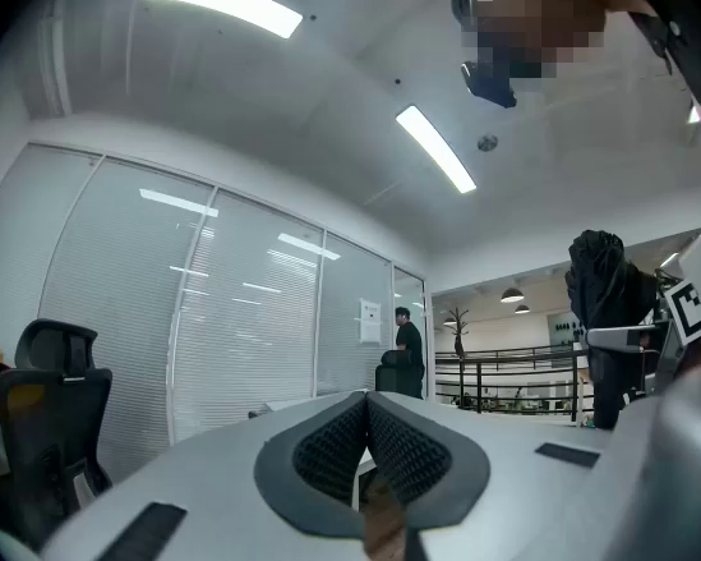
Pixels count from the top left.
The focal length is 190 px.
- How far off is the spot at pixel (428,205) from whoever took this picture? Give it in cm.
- Roughly 299.6 centimeters from the viewpoint.
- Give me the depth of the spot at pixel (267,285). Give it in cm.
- The depth is 139.8 centimeters.
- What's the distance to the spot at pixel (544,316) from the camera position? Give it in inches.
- I'd estimate 154.7 inches.
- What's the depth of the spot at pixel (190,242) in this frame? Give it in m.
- Looks like 1.105 meters.
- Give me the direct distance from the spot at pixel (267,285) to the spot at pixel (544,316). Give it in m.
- It comes to 6.720 meters.
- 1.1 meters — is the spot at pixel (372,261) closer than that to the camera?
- nope
